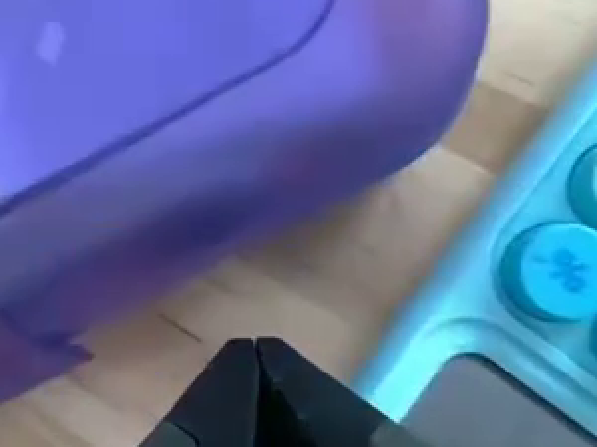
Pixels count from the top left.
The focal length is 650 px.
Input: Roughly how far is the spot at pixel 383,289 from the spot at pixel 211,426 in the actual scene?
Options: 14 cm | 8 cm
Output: 8 cm
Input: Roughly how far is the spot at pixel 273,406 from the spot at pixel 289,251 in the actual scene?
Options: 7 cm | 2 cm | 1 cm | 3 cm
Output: 7 cm
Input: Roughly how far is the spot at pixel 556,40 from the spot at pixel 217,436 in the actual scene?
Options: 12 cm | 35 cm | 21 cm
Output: 12 cm
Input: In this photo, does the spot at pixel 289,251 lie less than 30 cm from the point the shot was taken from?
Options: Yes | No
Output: Yes
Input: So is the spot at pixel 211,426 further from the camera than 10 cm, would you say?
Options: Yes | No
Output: No
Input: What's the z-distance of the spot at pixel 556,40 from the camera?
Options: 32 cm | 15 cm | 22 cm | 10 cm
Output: 15 cm
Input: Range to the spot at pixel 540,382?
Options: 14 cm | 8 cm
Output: 14 cm
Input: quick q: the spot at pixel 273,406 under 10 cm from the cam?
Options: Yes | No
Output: Yes
